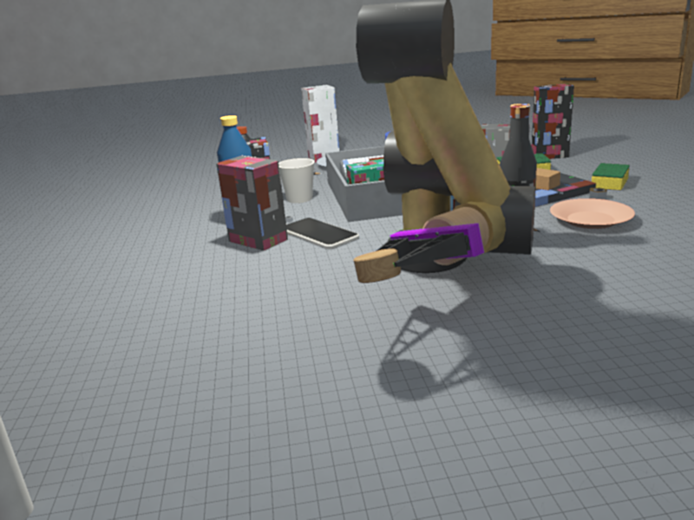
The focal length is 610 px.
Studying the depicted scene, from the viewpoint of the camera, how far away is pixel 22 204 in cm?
150.5

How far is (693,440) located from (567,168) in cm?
97.2

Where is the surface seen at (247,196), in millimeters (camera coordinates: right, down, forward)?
(-176, -113, 1073)

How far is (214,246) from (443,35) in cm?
59.2

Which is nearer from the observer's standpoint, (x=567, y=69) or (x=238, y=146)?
(x=238, y=146)

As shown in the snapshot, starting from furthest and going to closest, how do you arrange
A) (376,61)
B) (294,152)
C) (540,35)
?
(540,35) > (294,152) > (376,61)

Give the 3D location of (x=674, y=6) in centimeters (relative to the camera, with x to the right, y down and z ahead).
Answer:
(106.5, -82.5, 197.6)

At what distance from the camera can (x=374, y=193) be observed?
1.194 m

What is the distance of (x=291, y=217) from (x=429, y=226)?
1.554 ft

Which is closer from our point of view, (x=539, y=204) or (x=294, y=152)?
(x=539, y=204)

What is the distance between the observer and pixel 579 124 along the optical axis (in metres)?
1.878

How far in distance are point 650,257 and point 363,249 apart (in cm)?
46.3

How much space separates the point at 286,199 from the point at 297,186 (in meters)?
0.064

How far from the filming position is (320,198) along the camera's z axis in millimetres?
1372

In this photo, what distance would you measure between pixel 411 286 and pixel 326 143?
84.6 cm

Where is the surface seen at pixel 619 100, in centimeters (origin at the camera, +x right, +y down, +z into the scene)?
(98.3, -57.3, 218.7)

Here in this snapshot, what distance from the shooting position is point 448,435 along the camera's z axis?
605 millimetres

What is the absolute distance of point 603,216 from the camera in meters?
1.123

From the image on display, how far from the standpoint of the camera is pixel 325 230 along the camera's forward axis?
1.149 metres

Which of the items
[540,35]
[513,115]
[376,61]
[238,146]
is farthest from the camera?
[540,35]

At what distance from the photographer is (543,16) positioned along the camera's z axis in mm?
2223

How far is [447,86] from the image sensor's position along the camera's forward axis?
2.594 feet

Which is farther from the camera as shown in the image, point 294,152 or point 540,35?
point 540,35
